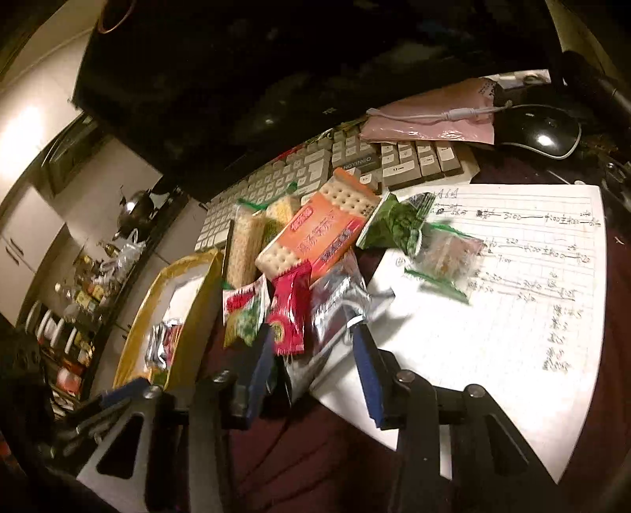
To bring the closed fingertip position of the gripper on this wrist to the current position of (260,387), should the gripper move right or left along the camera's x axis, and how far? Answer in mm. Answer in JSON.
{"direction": "left", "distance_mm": 19}

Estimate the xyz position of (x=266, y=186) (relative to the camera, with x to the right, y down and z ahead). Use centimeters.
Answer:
(-5.8, -11.6, 33.1)

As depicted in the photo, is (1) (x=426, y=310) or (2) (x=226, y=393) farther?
(1) (x=426, y=310)

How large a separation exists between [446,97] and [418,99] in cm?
3.5

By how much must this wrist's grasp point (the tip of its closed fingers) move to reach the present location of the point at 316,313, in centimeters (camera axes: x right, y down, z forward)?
(0.5, -0.9, 1.8)

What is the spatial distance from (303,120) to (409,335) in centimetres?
29.2

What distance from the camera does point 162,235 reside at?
976 mm

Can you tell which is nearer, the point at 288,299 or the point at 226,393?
the point at 226,393

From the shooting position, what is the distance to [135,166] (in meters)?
1.222

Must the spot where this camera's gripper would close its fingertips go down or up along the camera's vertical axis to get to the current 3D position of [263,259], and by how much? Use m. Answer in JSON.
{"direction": "up", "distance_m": 0.043}

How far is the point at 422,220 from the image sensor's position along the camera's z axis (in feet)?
0.467

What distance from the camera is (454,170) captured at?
6.42 inches

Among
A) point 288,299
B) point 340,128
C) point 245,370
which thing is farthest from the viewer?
point 340,128

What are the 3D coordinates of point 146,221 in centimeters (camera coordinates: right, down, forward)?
(-85.3, -24.6, 107.7)

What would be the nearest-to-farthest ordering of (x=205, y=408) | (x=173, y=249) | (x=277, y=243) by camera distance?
(x=205, y=408), (x=277, y=243), (x=173, y=249)

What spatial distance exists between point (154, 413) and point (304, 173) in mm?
279

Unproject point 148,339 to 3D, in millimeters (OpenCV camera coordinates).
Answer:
(-269, 122, 338)

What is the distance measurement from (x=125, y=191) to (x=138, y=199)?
0.989ft

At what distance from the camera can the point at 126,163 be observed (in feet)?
3.824

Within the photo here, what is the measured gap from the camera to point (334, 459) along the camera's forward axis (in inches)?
4.35

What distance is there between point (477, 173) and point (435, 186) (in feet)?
0.132

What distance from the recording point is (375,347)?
10.2 centimetres

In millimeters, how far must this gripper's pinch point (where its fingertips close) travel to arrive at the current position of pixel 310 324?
17

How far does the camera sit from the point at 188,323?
0.780 ft

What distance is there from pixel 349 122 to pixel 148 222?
3.969 ft

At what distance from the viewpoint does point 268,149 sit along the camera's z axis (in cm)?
34.0

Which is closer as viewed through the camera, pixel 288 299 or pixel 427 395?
pixel 427 395
